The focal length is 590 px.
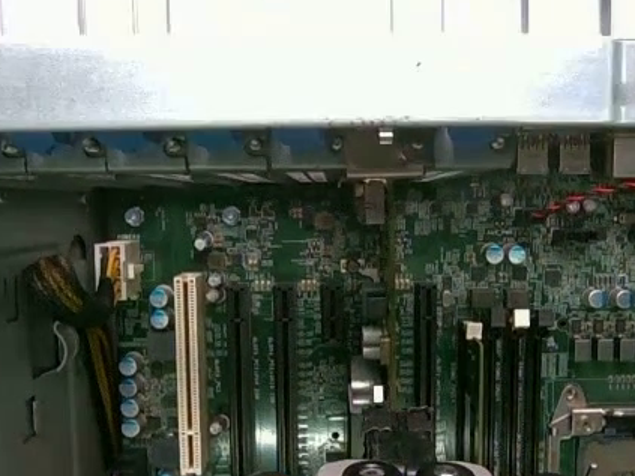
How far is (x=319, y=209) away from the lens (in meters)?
0.260

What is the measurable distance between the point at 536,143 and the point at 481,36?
0.145 metres

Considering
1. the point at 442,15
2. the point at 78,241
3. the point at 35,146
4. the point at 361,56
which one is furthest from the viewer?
the point at 442,15

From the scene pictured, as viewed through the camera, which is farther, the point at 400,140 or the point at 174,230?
the point at 174,230

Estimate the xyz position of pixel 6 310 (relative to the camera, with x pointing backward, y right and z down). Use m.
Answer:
(-0.195, -0.099, 0.023)

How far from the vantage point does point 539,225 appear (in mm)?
256

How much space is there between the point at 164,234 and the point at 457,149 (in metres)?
0.155

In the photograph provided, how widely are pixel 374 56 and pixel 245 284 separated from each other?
0.168 m

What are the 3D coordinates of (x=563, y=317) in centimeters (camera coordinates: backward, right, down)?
(-25.7, 11.1, 3.6)

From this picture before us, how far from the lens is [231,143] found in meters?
0.143

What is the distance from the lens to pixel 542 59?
106 mm

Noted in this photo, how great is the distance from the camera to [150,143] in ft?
0.474

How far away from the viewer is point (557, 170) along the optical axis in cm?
24.2

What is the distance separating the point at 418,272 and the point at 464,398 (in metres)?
0.060

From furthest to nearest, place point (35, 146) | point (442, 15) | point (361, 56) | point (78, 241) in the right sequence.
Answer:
point (442, 15) → point (78, 241) → point (35, 146) → point (361, 56)

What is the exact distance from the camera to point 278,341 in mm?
262

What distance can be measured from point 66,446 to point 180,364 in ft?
0.171

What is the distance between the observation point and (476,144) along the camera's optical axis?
14.4cm

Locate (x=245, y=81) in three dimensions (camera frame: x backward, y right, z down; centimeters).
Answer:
(-10.8, -1.3, -2.8)

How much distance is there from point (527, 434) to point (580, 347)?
0.151 feet

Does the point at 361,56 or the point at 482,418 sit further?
the point at 482,418

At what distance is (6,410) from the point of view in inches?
7.66

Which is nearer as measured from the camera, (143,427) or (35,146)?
(35,146)
